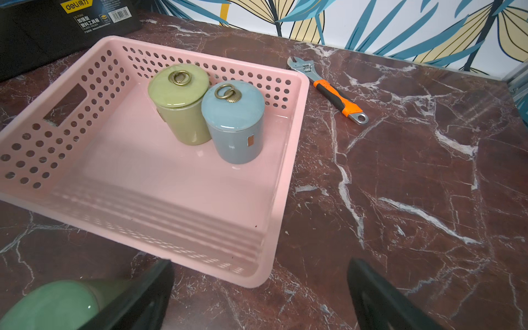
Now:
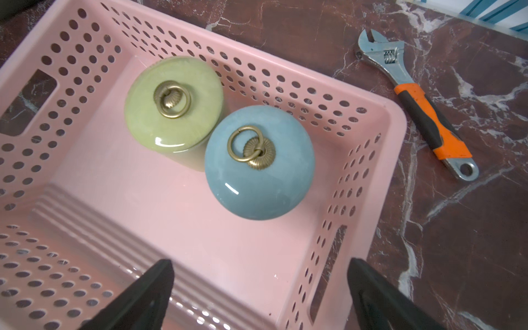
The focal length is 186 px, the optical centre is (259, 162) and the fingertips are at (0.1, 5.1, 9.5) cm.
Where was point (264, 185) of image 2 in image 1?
[237, 108]
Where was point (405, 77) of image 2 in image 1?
[317, 77]
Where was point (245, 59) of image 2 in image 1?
[219, 64]
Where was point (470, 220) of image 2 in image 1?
[372, 146]
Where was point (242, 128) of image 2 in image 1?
[222, 85]
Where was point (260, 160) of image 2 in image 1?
[233, 98]
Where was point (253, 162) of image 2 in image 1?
[230, 100]
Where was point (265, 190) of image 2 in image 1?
[238, 110]
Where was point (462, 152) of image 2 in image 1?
[356, 109]
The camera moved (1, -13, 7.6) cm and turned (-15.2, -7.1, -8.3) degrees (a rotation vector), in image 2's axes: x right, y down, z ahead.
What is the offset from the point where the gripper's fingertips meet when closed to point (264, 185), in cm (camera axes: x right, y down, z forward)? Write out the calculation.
Match in image 1: (237, 108)
Lens distortion: small
Corrected for the turn = (237, 108) rotated by (15.2, 7.1, 8.3) degrees = (272, 48)
Parallax in y = 48 - 185 = -137 px
Pixels from centre = 48 - 162 = -114 px
Depth = (focal length × move down - pixels from centre × move ahead) / parallax = (186 × (-13) - (-114) × 7.6) / (-137) = (-2418 - (-866.4)) / (-137) = -1551.6 / (-137) = 11.3 cm
Right of the camera = (x - centre x) × depth / focal length = (264 - 259) × 11.3 / 186 = 0.3 cm
Down from the camera = (y - centre y) × depth / focal length = (185 - 162) × 11.3 / 186 = 1.4 cm
Offset = (right, down, depth) - fingertips = (0.3, 1.4, 11.3) - (0.1, 5.1, 9.5) = (0.2, -3.7, 1.8) cm
If I closed now, would that point be between the fingertips? no
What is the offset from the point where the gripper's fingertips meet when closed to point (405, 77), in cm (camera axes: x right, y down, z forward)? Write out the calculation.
Match in image 1: (317, 77)
Lens distortion: small, but non-square pixels can throw off triangulation
Depth ≈ 22.6 cm
Right of the camera ≈ 17.8 cm
Down from the camera ≈ -9.6 cm
Offset = (right, down, depth) - fingertips = (17.8, -9.6, 22.6) - (0.1, 5.1, 9.5) = (17.7, -14.7, 13.1) cm
If I closed now, would that point be between the fingertips? no
